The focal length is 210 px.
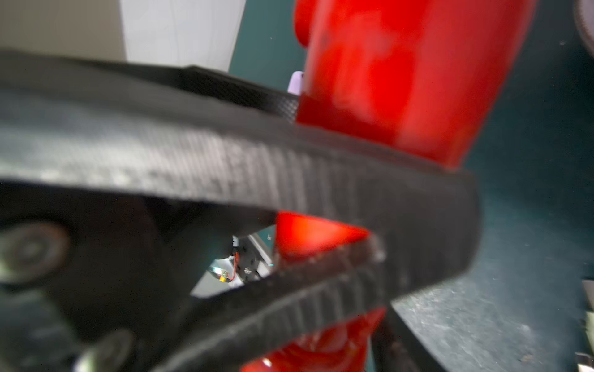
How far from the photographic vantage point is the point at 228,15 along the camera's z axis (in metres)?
0.539

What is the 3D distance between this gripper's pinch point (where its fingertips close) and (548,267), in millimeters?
191

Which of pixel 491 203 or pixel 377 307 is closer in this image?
pixel 377 307

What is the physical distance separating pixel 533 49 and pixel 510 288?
18.4 cm

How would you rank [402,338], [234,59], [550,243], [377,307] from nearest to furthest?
1. [377,307]
2. [402,338]
3. [550,243]
4. [234,59]

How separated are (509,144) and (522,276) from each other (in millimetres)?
100

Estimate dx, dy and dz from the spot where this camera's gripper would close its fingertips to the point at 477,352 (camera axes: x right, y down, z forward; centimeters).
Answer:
(14.6, 8.5, 8.2)

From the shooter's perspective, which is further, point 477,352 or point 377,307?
point 477,352

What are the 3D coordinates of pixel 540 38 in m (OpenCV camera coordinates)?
(0.194, -0.109, 0.170)

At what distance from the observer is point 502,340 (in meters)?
0.168

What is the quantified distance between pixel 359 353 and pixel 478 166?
19.8 centimetres

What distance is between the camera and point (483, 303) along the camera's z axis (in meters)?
0.177

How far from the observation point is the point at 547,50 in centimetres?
16.7

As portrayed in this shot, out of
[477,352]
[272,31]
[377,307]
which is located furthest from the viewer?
[272,31]

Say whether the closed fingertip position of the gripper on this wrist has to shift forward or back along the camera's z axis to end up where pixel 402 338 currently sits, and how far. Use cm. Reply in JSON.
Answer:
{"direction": "back", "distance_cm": 3.3}

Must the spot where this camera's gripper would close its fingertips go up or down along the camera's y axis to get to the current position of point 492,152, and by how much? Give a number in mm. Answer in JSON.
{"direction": "up", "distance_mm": 74}

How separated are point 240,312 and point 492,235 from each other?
0.222 m

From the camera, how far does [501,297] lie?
17.0 centimetres

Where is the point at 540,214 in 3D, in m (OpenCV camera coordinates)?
(0.182, 0.024, 0.161)

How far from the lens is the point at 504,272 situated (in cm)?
17.1

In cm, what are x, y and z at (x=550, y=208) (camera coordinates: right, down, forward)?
(18.6, 2.0, 15.7)

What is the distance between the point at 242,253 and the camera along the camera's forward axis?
40.7 cm

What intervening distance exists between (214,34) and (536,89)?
0.630 m

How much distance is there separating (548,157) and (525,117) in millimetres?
34

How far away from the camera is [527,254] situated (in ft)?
0.535

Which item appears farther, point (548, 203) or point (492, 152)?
point (492, 152)

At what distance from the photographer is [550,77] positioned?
0.164 metres
